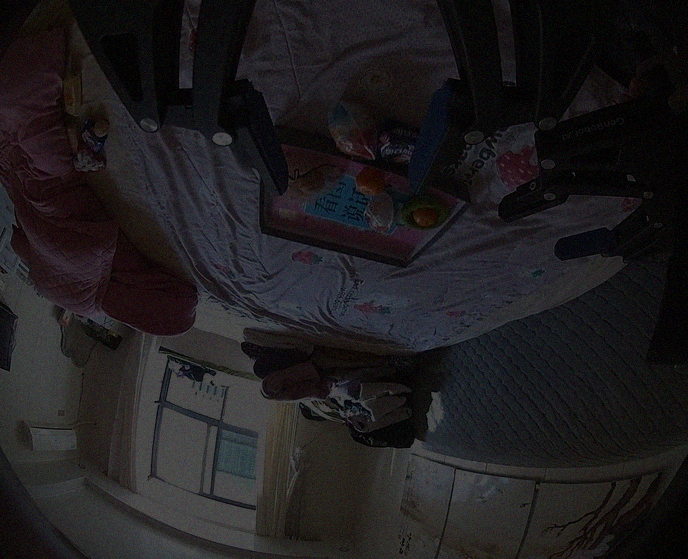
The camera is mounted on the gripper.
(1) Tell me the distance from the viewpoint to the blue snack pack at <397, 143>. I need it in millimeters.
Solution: 282mm.
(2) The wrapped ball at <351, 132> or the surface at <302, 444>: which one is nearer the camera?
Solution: The wrapped ball at <351, 132>.
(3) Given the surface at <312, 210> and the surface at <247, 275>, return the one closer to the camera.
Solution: The surface at <312, 210>.
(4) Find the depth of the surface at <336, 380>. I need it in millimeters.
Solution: 1422mm.
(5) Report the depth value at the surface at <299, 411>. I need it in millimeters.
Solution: 2412mm.
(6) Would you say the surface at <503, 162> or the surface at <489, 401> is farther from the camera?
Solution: The surface at <489, 401>.
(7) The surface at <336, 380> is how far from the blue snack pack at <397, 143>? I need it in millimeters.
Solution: 1426mm.
